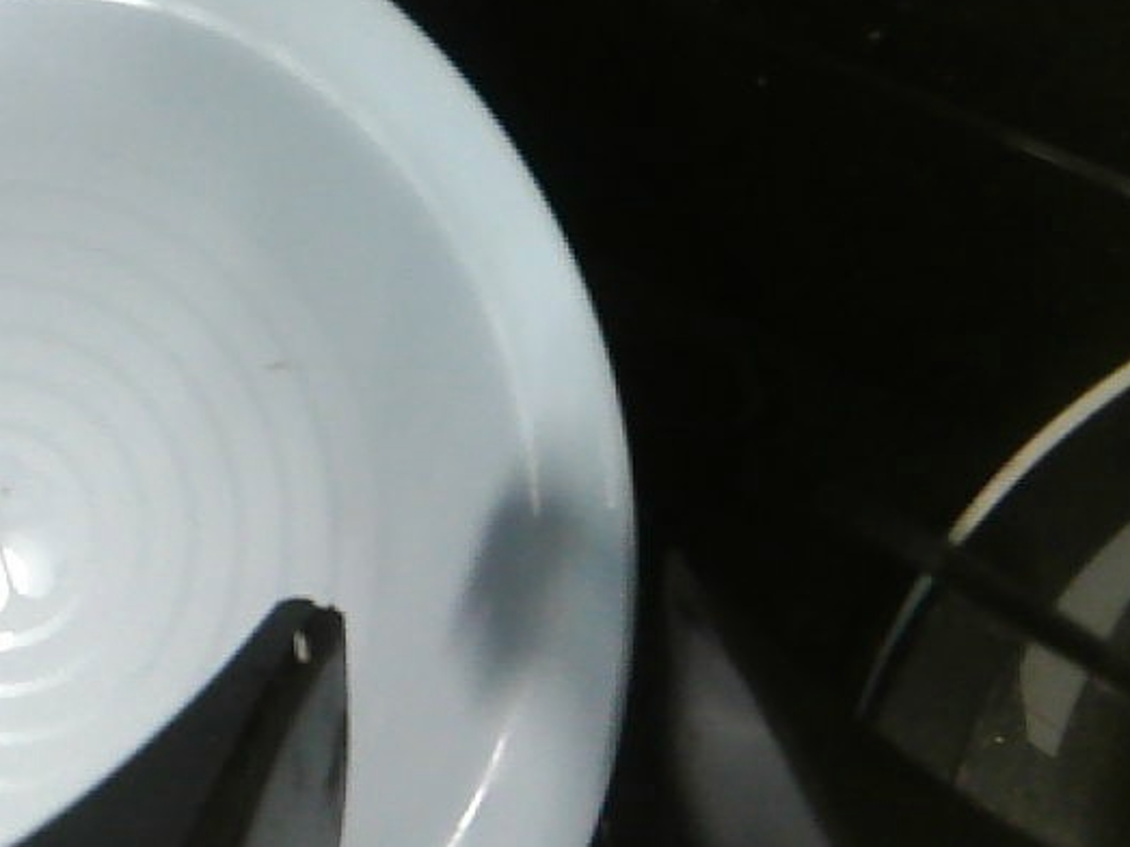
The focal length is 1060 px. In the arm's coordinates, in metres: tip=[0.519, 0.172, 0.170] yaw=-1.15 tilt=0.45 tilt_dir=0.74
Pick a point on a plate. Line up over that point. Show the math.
Plate: at (117, 318)
Going straight down, the gripper lands at: (513, 655)
Offset right in the picture ≈ -0.055 m
Offset up in the picture ≈ 0.043 m
Picture right, in the arm's axes = (cos(yaw), sin(yaw)) = (cos(-1.15), sin(-1.15)) = (0.408, -0.913)
Picture up, in the arm's axes = (-sin(yaw), cos(yaw)) = (0.913, 0.408)
Move = offset right × picture right + offset up × picture up = -0.055 × (0.408, -0.913) + 0.043 × (0.913, 0.408) = (0.017, 0.068) m
New position = tip + move = (0.519, 0.172) + (0.017, 0.068) = (0.536, 0.240) m
Length of the move = √(0.017² + 0.068²) = 0.070 m
Lined up before the move (within 0.02 m)? 0.070 ≥ 0.02, so no
